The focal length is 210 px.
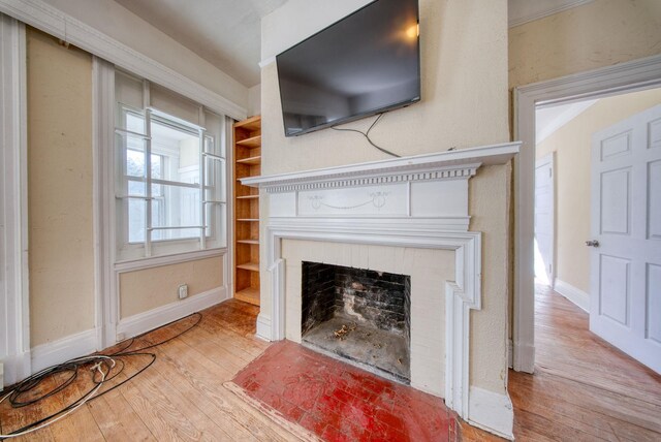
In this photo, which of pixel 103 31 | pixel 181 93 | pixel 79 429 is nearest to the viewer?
pixel 79 429

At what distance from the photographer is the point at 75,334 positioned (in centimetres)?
159

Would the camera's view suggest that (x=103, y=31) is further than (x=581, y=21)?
Yes

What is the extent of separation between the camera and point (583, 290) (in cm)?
248

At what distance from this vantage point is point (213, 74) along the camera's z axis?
96.8 inches

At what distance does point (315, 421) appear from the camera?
1.12 meters

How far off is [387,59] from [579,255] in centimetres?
329

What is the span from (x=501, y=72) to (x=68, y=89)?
9.35 feet

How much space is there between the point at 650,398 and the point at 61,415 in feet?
10.9

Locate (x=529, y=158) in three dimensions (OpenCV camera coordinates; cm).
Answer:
(138, -43, 149)

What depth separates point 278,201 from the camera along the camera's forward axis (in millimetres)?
1786

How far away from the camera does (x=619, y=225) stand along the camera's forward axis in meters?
1.72

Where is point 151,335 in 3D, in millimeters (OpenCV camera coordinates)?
(-1601, 1019, 1911)

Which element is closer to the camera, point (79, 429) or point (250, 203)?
point (79, 429)

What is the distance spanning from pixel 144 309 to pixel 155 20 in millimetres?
2599

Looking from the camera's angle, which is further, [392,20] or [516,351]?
[516,351]

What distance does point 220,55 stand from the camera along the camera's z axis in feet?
7.56

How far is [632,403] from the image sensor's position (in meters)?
1.23

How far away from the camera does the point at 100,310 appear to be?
1.70 meters

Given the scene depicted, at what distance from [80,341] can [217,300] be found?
42.8 inches

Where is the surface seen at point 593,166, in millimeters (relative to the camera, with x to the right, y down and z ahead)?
(2450, -505, 1994)

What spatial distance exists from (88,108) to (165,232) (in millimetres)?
1144

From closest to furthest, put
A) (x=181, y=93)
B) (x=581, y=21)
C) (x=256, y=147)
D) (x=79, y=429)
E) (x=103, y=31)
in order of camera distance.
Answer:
(x=79, y=429) → (x=581, y=21) → (x=103, y=31) → (x=181, y=93) → (x=256, y=147)
